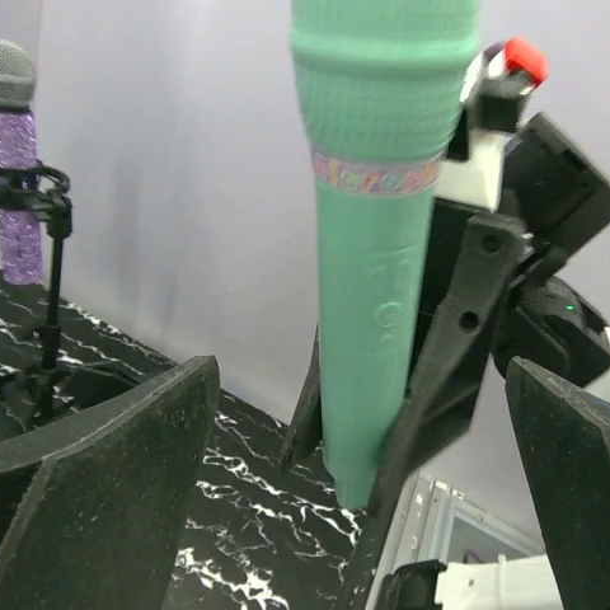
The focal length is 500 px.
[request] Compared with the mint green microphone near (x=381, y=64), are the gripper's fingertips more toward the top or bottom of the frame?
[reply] The gripper's fingertips are nearer the bottom of the frame than the mint green microphone near (x=381, y=64).
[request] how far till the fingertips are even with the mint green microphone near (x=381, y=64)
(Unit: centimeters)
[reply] The mint green microphone near (x=381, y=64): 2.3 cm.
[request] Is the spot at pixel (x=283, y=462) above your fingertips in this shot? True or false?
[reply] False.
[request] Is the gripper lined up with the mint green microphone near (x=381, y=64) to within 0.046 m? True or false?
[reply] False
